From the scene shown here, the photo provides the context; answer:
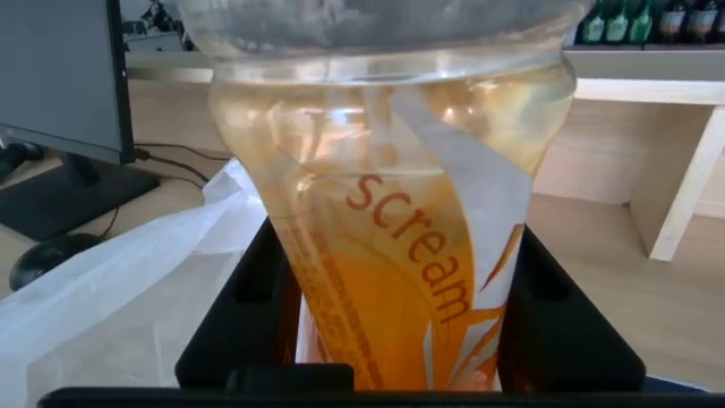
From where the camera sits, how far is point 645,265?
1.135 ft

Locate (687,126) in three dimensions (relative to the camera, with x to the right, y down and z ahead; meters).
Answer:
(0.293, -0.071, 0.333)

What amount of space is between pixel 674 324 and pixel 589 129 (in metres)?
0.22

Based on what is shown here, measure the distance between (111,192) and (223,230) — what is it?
0.34m

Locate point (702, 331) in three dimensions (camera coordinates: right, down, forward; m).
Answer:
(0.266, 0.099, 0.288)

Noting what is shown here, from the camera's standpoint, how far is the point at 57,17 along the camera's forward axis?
15.05 inches

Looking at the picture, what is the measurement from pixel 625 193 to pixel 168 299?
0.49 metres

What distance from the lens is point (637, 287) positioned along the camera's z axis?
12.84 inches

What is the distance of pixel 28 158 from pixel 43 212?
0.861 feet

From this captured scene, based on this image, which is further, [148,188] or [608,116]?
[148,188]

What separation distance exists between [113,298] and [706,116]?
1.655 ft

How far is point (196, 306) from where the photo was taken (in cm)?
31.3

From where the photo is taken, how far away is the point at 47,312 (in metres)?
0.25

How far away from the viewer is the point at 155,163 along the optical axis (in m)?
0.66

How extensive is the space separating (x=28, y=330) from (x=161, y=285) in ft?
0.29

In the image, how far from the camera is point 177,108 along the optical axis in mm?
680

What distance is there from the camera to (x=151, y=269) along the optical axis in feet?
1.00

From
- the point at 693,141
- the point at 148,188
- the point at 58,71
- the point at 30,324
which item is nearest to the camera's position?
the point at 30,324

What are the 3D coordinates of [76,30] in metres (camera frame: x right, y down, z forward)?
(-0.291, -0.177, 0.372)

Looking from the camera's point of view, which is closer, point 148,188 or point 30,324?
point 30,324

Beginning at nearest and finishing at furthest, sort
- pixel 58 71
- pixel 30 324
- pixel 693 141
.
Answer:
1. pixel 30 324
2. pixel 693 141
3. pixel 58 71

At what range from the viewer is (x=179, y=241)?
317mm

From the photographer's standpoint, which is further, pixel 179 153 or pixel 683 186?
pixel 179 153
